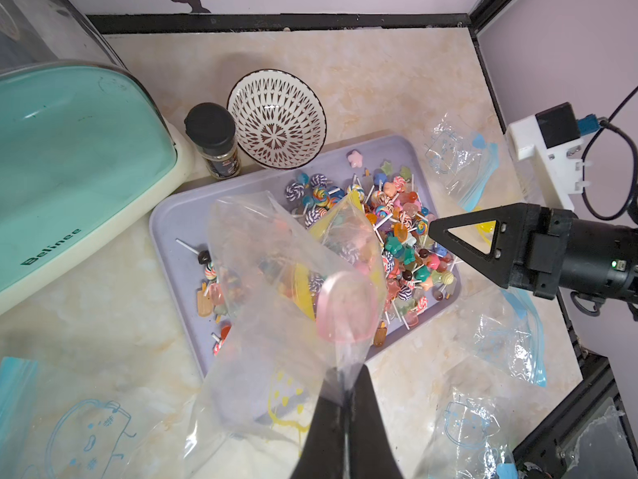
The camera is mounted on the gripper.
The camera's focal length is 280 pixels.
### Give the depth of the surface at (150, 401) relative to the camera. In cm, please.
Roughly 30.7 centimetres from the viewpoint.

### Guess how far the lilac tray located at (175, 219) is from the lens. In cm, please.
Its depth is about 33.0 centimetres.

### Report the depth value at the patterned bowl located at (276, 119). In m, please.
It's roughly 0.364 metres from the lens.

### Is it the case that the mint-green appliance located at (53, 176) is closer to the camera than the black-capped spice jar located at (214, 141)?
yes

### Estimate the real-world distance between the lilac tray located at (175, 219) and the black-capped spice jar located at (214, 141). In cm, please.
~12.2 centimetres

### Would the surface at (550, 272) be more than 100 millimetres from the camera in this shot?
yes

